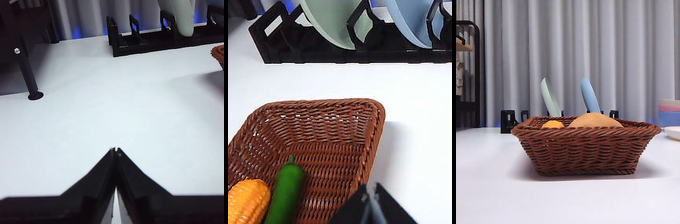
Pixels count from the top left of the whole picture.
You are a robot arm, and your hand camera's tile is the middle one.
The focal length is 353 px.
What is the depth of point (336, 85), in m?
0.62
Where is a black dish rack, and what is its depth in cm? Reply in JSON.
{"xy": [379, 51], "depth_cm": 63.7}
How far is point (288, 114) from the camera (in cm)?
49.2
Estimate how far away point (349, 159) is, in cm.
46.1
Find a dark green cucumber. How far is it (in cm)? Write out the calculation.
Pixel: (281, 200)
Opposite edges: (271, 197), (299, 206)
Span in pixels = sqrt((299 - 271)**2 + (206 - 197)**2) = 29 px
Physical span ~ 3.3 cm
Distance = focal length * physical span / span in pixels = 353 * 3.3 / 29 = 40.2 cm
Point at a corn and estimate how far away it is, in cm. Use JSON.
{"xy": [233, 220], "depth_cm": 36.0}
